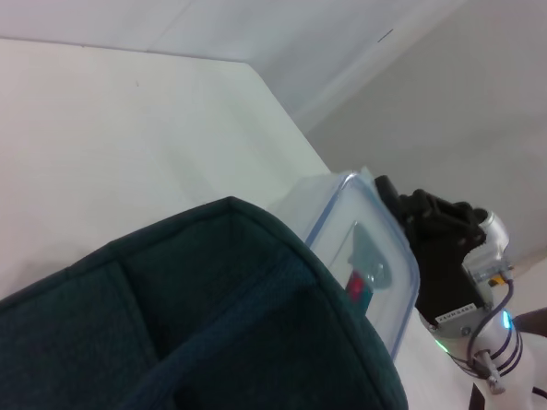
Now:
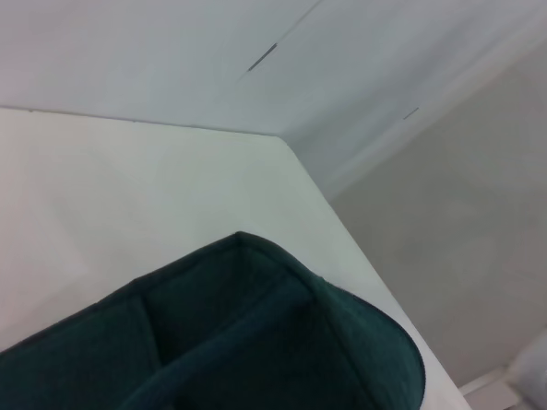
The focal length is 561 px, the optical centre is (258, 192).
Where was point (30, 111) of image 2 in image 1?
out of view
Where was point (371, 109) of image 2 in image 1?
[341, 32]
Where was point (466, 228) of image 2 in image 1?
[441, 154]
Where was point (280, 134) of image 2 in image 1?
[248, 61]
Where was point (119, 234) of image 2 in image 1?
[69, 164]
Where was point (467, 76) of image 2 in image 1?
out of view
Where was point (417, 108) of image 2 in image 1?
[390, 30]
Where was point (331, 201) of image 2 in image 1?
[307, 132]
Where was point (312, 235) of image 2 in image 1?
[281, 163]
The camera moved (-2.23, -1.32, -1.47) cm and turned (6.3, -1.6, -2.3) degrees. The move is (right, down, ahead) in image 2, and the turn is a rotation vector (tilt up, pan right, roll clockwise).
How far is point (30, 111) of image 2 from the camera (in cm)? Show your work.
Match in image 1: out of view, so can't triangulate
Estimated depth ≈ 47.8 cm
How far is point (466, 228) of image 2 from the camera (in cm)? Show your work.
Match in image 1: (441, 154)
Lens distortion: small
With the camera's turn undone = (441, 154) rotated by (-6.3, 1.6, 2.3) degrees = (459, 223)
Parallax in x = 459 − 466 = -7 px, too small to triangulate
Estimated depth ≈ 152.1 cm
